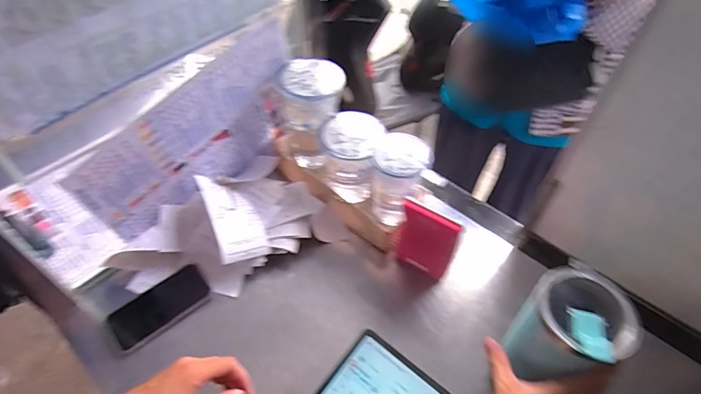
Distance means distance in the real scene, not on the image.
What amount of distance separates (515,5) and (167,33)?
579 millimetres

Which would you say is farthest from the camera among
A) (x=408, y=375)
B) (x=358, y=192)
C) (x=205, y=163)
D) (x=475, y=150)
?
(x=475, y=150)

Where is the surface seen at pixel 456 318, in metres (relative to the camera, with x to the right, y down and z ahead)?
(0.168, 0.194, 0.659)

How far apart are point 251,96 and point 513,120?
622 mm

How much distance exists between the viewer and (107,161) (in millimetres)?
533

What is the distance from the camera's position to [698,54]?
19.15 inches

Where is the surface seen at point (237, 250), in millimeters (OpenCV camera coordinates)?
(-175, 83, 645)

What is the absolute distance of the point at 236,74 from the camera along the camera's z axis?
25.48 inches

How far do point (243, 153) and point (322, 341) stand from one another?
0.362 m

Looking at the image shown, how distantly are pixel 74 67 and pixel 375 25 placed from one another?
106.1 cm

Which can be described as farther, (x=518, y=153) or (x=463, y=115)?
(x=518, y=153)

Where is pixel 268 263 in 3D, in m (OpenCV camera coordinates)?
(-0.135, 0.109, 0.679)

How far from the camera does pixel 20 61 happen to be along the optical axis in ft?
1.384

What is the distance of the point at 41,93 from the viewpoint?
1.510 feet

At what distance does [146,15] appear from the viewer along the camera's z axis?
497 mm

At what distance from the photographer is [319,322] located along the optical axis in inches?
24.90

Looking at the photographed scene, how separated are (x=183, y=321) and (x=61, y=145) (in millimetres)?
297

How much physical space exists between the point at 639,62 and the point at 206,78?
57.7 centimetres

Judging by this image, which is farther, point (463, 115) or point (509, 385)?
point (463, 115)

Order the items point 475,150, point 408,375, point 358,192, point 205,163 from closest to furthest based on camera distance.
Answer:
point 408,375
point 205,163
point 358,192
point 475,150

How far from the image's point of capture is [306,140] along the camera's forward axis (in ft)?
2.789

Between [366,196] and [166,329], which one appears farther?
[366,196]

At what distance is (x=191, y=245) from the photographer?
67.7 cm
